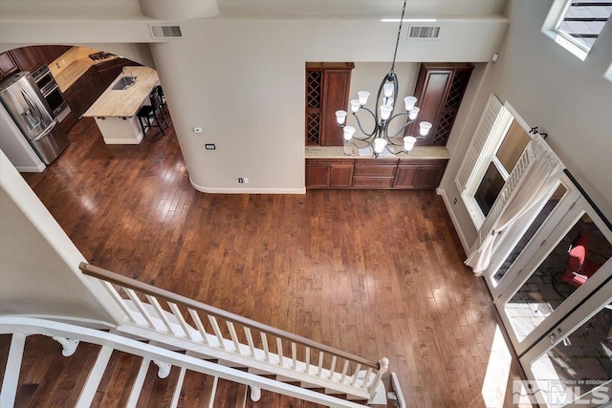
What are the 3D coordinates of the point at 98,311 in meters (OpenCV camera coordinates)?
(-1.37, 0.72, 2.18)

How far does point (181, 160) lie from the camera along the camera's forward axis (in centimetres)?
641

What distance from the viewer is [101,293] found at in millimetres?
2090

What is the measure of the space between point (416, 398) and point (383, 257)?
1862mm

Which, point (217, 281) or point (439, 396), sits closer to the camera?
point (439, 396)

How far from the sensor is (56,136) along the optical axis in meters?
6.25

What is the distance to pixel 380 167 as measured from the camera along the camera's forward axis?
5.52m

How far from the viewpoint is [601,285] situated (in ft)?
8.96

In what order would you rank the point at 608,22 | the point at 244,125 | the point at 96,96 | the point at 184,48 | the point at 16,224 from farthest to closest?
1. the point at 96,96
2. the point at 244,125
3. the point at 184,48
4. the point at 608,22
5. the point at 16,224

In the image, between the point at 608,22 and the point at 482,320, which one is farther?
the point at 482,320

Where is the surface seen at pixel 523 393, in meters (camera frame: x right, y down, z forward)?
(2.37, 2.06, 3.57)

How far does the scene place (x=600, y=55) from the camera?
2.67 metres

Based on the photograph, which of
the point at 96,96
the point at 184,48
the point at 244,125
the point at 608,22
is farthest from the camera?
the point at 96,96

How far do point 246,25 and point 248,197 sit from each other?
9.03ft

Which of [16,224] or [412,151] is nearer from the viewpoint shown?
[16,224]

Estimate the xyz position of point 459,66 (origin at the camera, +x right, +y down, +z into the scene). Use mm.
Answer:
(2117, -1900, 4531)

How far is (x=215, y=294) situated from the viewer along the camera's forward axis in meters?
4.39

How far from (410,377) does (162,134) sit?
6428mm

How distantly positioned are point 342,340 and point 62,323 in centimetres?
291

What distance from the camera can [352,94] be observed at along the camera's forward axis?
5.16 metres

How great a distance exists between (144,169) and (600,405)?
6.84 meters

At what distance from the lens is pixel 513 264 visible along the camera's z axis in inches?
152

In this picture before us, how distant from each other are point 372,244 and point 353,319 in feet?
4.21
